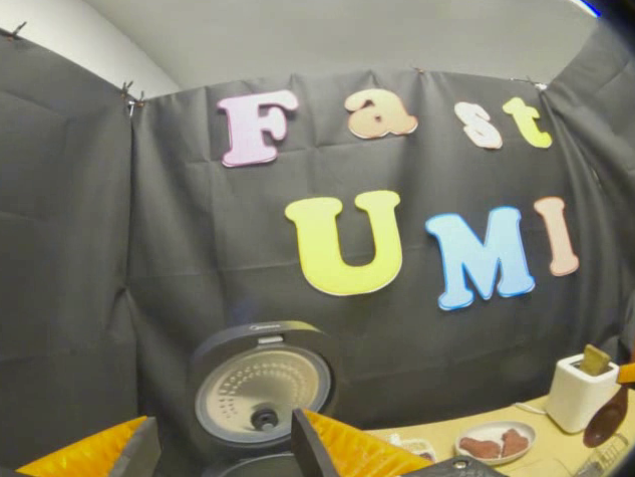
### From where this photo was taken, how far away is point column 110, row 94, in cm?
100.3 cm

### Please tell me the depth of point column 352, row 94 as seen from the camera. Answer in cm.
116.5 cm

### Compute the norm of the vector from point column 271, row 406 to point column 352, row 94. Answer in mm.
1210 mm

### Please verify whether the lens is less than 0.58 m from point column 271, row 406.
Yes

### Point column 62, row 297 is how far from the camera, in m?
0.632 m

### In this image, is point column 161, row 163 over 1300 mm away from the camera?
No

